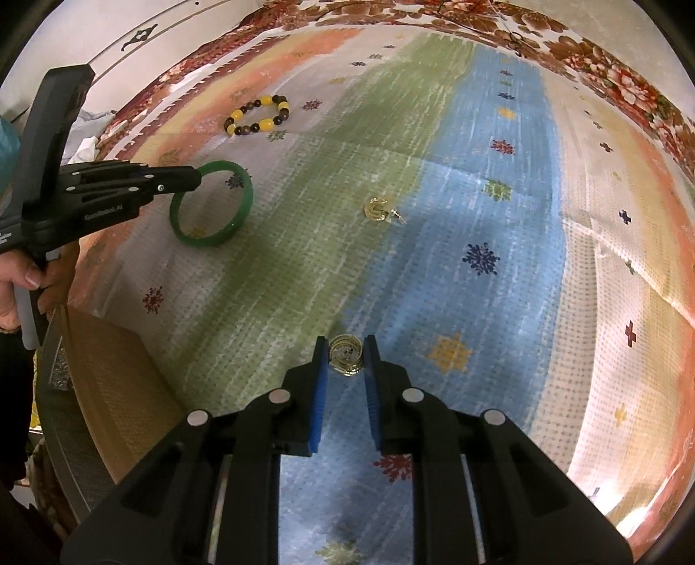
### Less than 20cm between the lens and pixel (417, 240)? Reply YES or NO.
YES

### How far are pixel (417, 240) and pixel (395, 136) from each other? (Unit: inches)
About 4.1in, straight-line.

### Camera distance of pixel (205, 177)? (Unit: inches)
It's 8.1in away.

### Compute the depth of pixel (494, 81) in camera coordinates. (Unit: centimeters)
The depth is 23.4cm.

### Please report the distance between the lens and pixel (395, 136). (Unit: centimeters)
19.4cm.

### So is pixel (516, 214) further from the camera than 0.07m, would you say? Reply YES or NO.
YES

